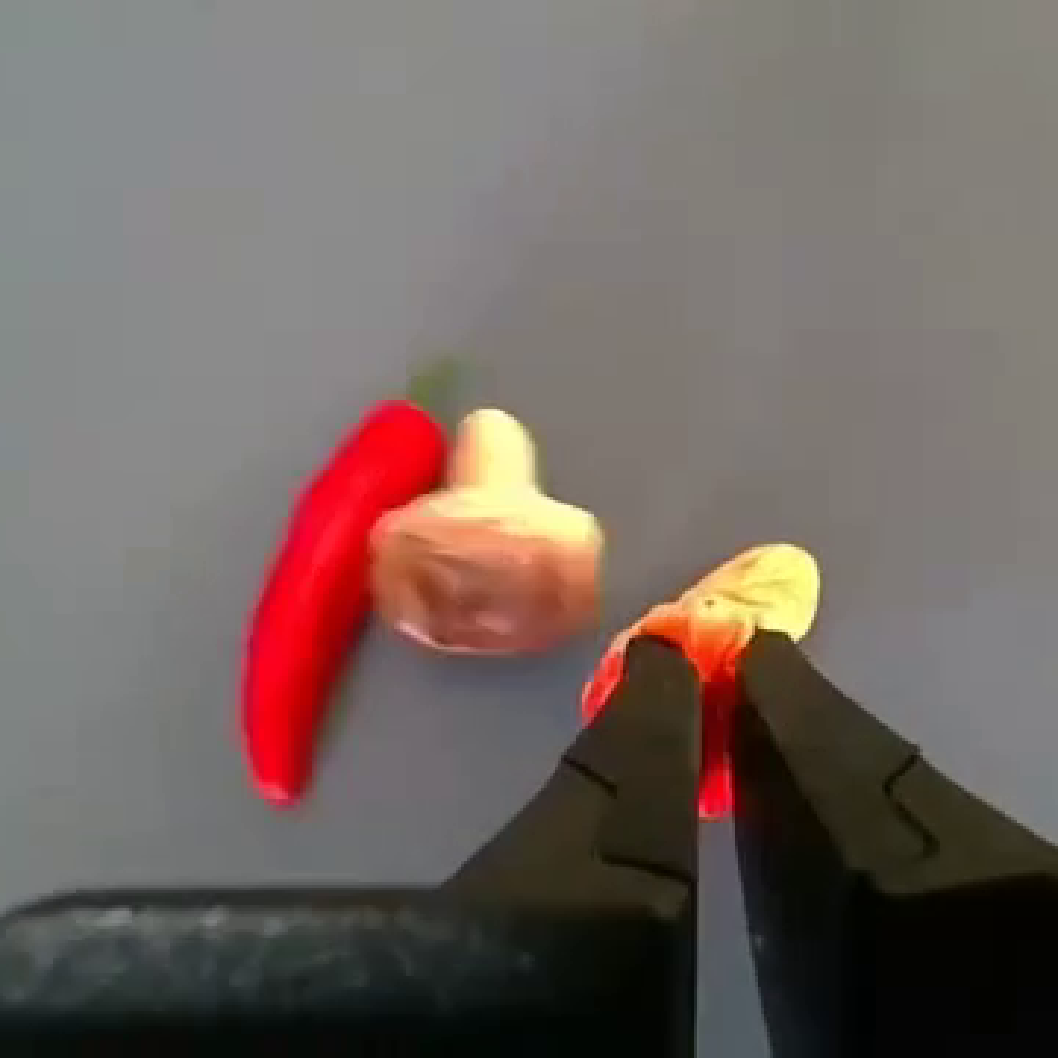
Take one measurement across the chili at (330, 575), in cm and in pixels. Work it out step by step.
Real span ≈ 5.0 cm
Edge pixels: (248, 766), (406, 399)
Span in pixels = sqrt((406 - 248)^2 + (766 - 399)^2) = 400 px
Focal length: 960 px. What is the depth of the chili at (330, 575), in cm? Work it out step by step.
Distance from the camera = focal length * real span / span in pixels = 960 * 5.0 / 400 = 12.0 cm
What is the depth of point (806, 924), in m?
0.069
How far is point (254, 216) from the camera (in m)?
0.165
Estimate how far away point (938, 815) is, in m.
0.066
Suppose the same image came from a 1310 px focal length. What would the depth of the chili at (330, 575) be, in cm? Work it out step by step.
Distance from the camera = focal length * real span / span in pixels = 1310 * 5.0 / 400 = 16.4 cm
